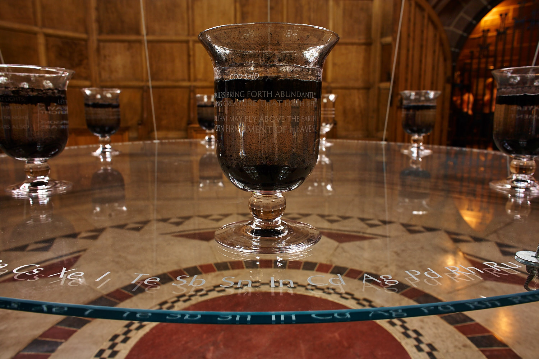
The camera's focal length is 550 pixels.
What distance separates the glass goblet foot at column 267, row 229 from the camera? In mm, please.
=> 732
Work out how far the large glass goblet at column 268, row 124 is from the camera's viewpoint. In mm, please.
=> 655
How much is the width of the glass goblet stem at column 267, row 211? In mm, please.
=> 44
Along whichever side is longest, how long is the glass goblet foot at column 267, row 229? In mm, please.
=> 132
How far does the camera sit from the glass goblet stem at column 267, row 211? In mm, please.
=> 718
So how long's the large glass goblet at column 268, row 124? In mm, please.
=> 277
